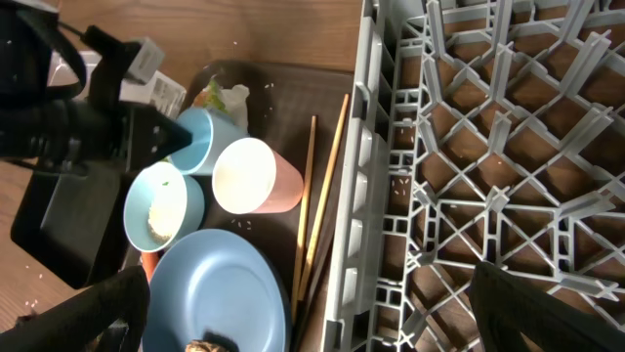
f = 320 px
In the photo, the grey rack near (392, 112) appears, relative to the light blue cup near (213, 130), more to the right.
If the robot picked up the grey rack near (392, 112), it would carry it to the pink cup near (257, 180) by moving it to the left in the frame.
In this shot, the vertical image direction of the pink cup near (257, 180) with respect to the grey rack near (392, 112) is down.
